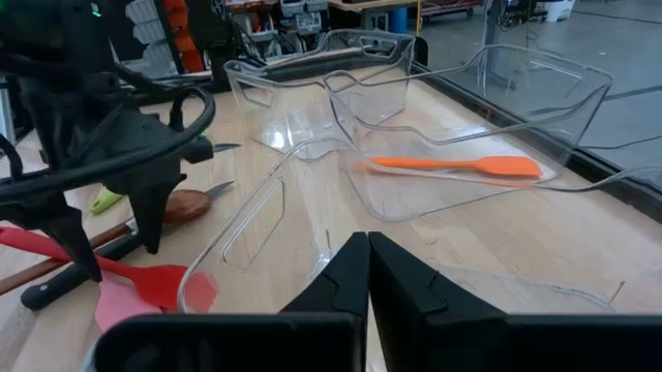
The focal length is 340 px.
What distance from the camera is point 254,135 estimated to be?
50.3 cm

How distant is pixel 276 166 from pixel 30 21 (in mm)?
258

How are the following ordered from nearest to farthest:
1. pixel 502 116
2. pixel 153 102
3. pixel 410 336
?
pixel 410 336, pixel 502 116, pixel 153 102

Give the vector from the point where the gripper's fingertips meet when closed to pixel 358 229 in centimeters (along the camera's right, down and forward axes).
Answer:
(1.5, 2.2, 21.7)

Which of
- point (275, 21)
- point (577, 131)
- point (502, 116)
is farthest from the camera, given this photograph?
point (275, 21)

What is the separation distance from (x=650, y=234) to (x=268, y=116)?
412mm

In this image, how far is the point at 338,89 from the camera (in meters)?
0.397

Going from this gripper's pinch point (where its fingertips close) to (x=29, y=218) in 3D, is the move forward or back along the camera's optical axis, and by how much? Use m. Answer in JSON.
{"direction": "forward", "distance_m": 0.096}

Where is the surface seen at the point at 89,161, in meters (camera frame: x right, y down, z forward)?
(-0.154, -0.017, 0.211)

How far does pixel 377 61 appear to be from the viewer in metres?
0.745

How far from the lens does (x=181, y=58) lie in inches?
103.19

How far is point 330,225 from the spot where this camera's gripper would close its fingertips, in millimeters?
226

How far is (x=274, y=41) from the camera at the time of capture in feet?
7.373

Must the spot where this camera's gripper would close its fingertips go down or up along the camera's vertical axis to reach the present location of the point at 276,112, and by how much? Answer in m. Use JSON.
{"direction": "up", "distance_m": 0.114}

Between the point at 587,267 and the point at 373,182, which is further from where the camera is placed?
the point at 373,182

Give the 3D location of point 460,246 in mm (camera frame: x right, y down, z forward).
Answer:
(115, 52, 298)

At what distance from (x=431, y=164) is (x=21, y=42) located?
36.0 centimetres

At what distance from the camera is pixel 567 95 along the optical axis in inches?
14.43

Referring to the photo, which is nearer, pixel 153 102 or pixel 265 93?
pixel 265 93

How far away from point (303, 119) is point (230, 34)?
1.100 feet

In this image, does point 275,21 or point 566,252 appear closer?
point 566,252

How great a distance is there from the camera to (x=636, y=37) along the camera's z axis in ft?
11.236

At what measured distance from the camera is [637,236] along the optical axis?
0.290m

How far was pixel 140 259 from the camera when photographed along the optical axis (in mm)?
315

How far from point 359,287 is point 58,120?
0.244 meters

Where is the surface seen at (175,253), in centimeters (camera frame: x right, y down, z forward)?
(-15.0, 6.2, 32.0)

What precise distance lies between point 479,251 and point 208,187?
30.6 cm
